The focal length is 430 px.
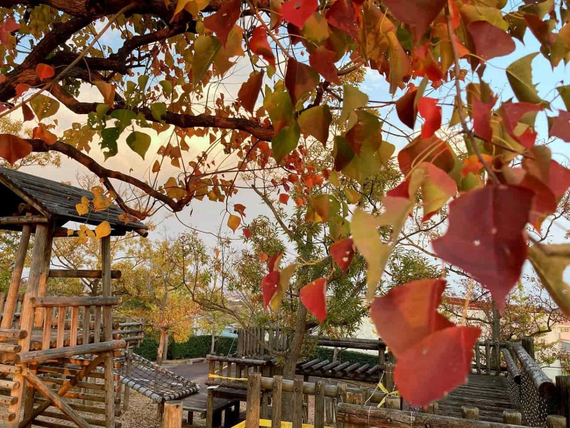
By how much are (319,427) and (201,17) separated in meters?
3.49

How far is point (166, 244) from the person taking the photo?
1562cm

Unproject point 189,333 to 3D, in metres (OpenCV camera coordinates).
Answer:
(-3.74, 4.69, 16.92)

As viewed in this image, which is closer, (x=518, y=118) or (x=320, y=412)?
(x=518, y=118)

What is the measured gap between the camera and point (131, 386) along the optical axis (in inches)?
342

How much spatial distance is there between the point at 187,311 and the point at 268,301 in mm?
16524

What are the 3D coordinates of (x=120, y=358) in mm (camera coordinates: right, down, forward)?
(-3875, 3394, 10156)

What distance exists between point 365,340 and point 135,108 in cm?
779

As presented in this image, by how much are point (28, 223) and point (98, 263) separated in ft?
33.7

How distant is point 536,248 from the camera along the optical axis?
0.28 metres

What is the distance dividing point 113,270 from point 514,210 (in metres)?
5.91

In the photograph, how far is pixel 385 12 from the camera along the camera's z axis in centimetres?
78

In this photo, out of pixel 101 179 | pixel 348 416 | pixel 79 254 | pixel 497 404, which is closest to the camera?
pixel 348 416

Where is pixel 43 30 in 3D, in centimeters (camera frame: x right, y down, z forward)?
(-229, -174, 409)

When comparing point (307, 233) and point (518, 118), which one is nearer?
point (518, 118)

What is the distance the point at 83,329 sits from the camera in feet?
18.5

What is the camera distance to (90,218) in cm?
543

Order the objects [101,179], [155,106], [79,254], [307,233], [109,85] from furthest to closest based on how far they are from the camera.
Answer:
[79,254], [307,233], [101,179], [155,106], [109,85]

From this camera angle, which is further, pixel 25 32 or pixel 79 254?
pixel 79 254

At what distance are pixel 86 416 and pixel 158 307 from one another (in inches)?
291

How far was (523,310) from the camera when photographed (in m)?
9.36

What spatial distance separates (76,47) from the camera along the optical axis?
15.3 ft

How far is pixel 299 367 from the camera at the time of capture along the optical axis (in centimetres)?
877
